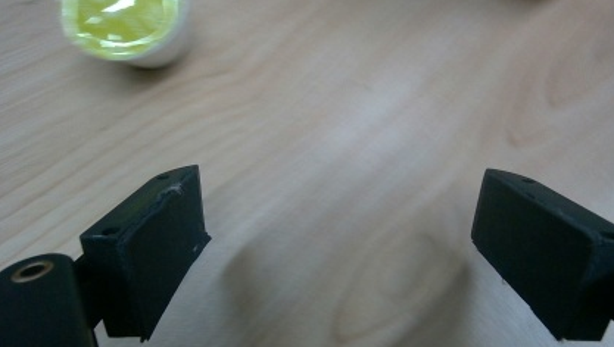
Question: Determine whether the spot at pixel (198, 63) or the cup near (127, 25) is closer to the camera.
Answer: the cup near (127, 25)

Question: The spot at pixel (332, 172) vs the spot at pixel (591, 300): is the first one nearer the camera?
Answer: no

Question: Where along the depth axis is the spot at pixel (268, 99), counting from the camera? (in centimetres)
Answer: roughly 14.8 centimeters

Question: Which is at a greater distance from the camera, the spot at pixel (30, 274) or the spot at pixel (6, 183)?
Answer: the spot at pixel (6, 183)

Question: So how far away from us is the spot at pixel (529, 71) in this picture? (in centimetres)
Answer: roughly 14.4 centimeters

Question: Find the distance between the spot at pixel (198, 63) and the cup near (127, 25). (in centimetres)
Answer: roughly 3.7 centimeters

